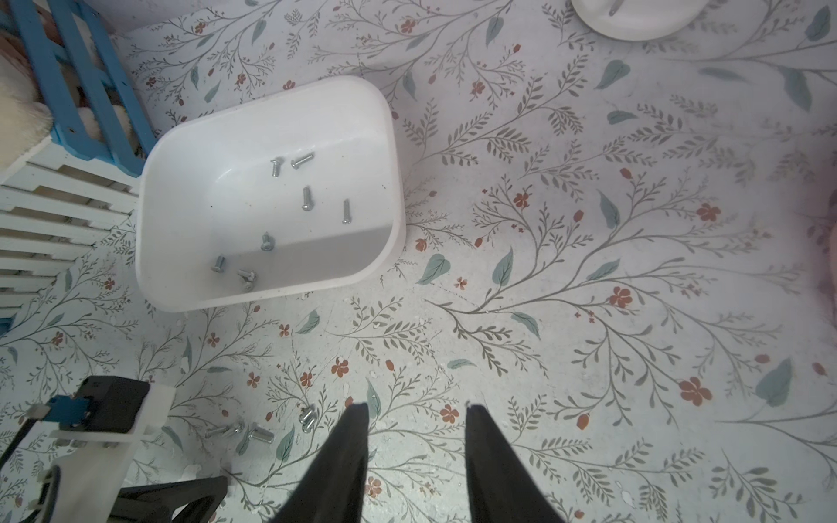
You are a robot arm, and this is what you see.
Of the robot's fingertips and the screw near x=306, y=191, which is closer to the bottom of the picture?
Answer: The robot's fingertips are closer to the bottom edge than the screw near x=306, y=191.
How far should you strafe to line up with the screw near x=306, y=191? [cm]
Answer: For the screw near x=306, y=191: 11.5 cm left.
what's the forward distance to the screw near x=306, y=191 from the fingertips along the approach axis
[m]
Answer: Looks like 0.237 m.
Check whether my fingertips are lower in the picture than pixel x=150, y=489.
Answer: No.
